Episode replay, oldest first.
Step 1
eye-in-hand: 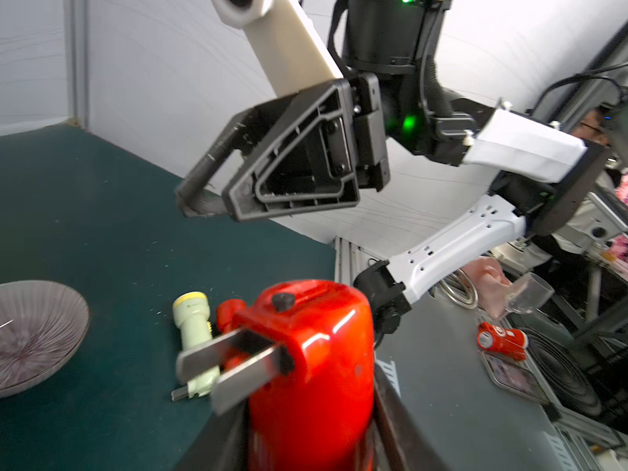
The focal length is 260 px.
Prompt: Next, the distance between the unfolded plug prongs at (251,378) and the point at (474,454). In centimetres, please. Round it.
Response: 55 cm.

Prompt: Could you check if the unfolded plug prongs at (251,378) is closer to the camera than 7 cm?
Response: Yes.

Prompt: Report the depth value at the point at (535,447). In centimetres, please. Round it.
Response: 50 cm.

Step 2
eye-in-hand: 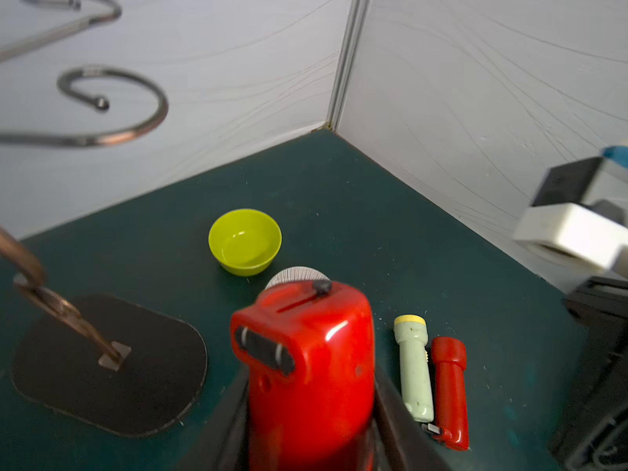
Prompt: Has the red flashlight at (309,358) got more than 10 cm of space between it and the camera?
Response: No.

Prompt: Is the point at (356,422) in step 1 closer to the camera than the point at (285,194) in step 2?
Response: Yes.

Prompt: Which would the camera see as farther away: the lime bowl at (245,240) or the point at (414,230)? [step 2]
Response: The point at (414,230).

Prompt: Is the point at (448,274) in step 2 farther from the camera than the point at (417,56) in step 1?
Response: Yes.

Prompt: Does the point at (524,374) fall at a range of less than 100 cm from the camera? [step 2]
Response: Yes.

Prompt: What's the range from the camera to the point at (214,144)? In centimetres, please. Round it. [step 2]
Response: 56 cm.

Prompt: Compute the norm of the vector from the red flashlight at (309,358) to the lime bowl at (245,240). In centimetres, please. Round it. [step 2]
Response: 42 cm.

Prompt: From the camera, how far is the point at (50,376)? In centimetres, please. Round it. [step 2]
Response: 29 cm.

